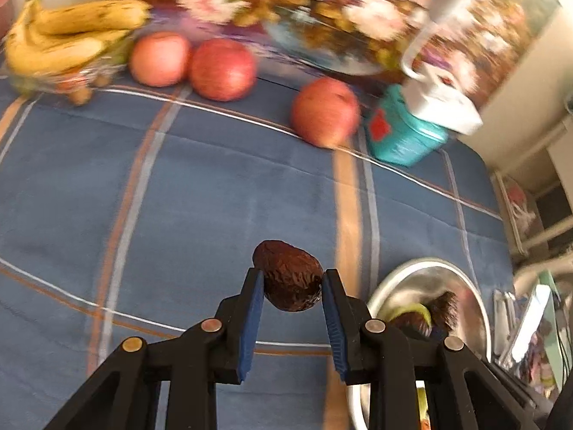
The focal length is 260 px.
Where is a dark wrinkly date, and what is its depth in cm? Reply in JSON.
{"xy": [293, 276], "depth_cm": 11.8}
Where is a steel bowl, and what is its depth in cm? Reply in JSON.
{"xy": [419, 280], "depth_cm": 25.7}
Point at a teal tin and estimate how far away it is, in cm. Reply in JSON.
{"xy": [400, 139], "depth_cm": 29.4}
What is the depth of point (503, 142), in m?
0.449
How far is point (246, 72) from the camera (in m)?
0.256
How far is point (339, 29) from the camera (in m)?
0.263
